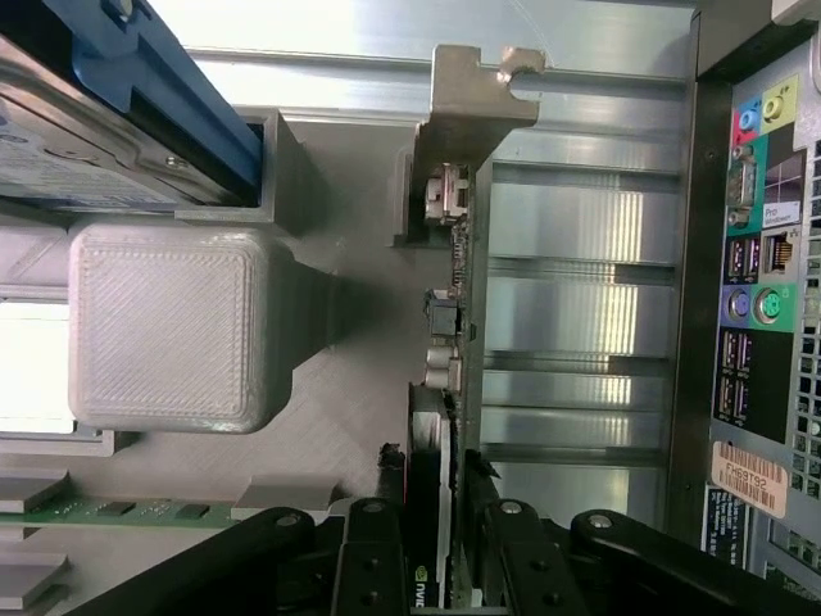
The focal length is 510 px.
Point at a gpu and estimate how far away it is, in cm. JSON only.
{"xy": [453, 320], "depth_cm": 14.1}
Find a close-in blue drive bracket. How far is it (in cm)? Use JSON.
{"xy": [167, 89], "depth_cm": 10.2}
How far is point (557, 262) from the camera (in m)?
0.217
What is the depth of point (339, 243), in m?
0.207
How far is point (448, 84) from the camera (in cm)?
9.4
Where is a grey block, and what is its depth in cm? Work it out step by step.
Location: (162, 329)
Opposite edges: (194, 431), (202, 226)
Apparent size = √((202 − 194)² + (431 − 226)²) = 205 px
Physical size ≈ 2.8 cm
Depth = focal length × physical size / apparent size = 510 × 2.8 / 205 = 7.0 cm
